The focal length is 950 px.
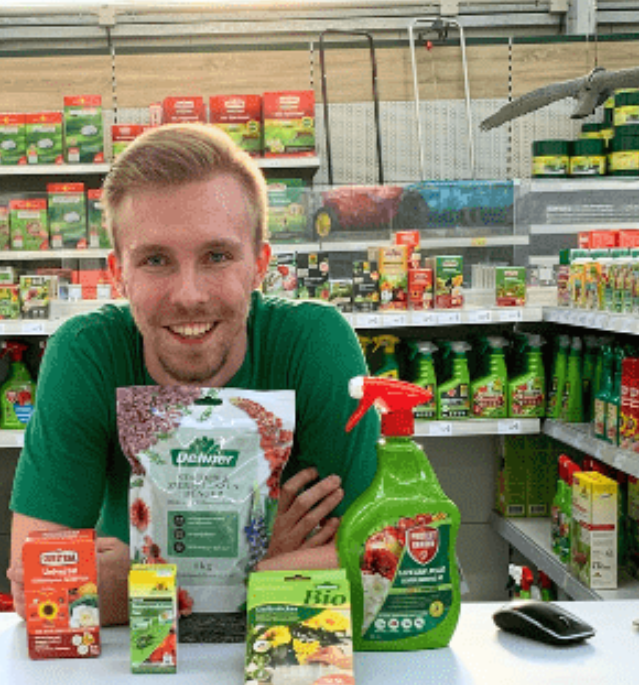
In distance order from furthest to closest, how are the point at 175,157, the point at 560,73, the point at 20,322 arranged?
the point at 560,73 > the point at 20,322 > the point at 175,157

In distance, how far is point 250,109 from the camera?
5.39m

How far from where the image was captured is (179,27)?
784 centimetres

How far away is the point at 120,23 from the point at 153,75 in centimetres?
149

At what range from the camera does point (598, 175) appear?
17.5 ft

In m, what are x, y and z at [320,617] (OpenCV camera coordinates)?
(0.00, 0.30, 1.09)

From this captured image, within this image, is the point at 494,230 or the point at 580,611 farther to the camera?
the point at 494,230

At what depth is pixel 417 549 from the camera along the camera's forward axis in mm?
1160

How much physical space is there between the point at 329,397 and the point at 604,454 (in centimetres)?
225

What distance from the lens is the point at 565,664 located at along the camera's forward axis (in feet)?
3.92

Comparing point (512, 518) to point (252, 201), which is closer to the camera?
point (252, 201)

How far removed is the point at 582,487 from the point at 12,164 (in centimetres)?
355

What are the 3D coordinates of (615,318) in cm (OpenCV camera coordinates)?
(109, -10, 362)

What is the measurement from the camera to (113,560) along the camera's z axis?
51.6 inches

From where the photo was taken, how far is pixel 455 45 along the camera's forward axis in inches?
285

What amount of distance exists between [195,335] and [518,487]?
3.57 metres

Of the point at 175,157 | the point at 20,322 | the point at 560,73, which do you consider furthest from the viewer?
the point at 560,73

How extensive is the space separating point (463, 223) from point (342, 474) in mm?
3388

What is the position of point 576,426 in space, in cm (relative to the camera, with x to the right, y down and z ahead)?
(109, 35, 422)

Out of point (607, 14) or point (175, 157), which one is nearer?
point (175, 157)

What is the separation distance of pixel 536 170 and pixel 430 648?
15.0 ft

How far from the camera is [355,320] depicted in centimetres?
433

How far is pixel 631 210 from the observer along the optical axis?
4.77 meters
